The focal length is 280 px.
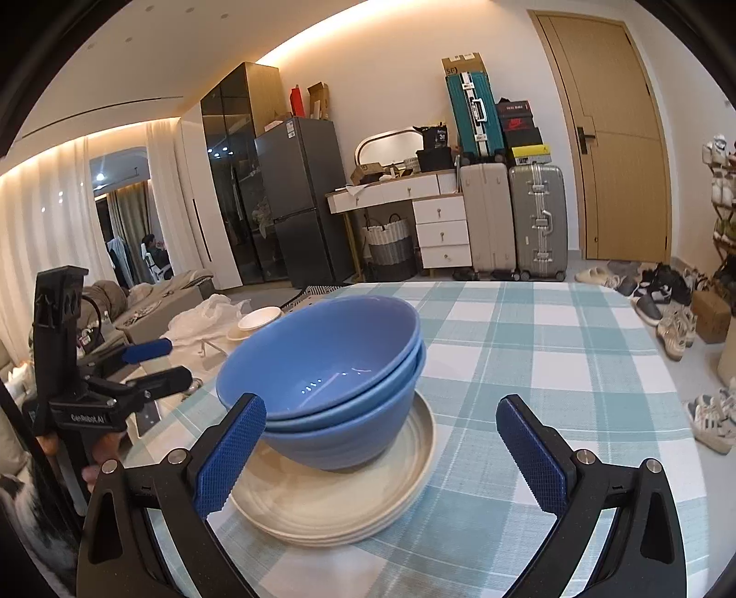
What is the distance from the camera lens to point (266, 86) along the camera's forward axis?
2064mm

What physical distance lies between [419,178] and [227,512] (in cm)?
208.1

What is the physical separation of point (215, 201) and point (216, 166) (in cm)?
45.2

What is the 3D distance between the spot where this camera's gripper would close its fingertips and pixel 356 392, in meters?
0.036

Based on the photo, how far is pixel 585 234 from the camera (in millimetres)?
1925

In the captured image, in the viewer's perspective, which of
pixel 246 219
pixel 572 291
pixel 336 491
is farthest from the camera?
pixel 246 219

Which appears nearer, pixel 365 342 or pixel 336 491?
pixel 336 491

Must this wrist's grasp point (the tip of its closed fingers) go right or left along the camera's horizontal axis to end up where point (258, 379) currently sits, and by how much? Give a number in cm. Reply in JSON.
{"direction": "left", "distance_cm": 12.2}

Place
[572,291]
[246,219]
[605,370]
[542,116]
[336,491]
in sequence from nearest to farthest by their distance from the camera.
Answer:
[336,491] → [605,370] → [572,291] → [542,116] → [246,219]

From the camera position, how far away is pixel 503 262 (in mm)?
1875

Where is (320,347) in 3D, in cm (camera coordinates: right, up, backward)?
(-6.6, -3.3, -30.4)

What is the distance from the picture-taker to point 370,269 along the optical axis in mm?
2563

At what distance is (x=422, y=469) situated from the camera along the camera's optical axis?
0.196 metres

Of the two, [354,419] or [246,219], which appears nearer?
[354,419]

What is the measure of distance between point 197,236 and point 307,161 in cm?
222.0

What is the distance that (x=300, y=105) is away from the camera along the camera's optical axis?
2.174 meters

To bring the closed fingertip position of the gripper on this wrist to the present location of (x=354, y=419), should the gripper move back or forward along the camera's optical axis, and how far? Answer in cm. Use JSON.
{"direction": "forward", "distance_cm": 3.7}

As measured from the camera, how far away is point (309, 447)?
170 mm

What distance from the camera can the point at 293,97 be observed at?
212.6cm

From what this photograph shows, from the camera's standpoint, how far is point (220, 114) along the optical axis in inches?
86.56

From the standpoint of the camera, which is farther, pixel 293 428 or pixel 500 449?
pixel 500 449

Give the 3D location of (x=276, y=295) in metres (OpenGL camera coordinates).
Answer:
(-1.069, 0.221, -2.736)

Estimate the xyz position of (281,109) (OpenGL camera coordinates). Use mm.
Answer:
(-1070, 2220, -2278)

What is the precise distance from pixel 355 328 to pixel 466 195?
180.5cm

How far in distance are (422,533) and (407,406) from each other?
0.116m

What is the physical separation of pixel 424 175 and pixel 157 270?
430.4 centimetres

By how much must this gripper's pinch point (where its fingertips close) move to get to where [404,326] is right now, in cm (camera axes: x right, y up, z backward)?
(1.9, 2.8, -11.3)
